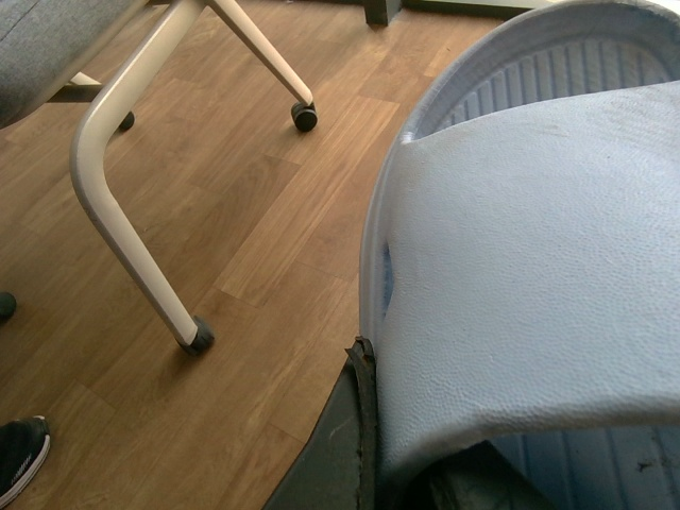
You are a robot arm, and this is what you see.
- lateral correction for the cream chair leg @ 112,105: Left.
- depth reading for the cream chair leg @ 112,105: 41.9 cm.
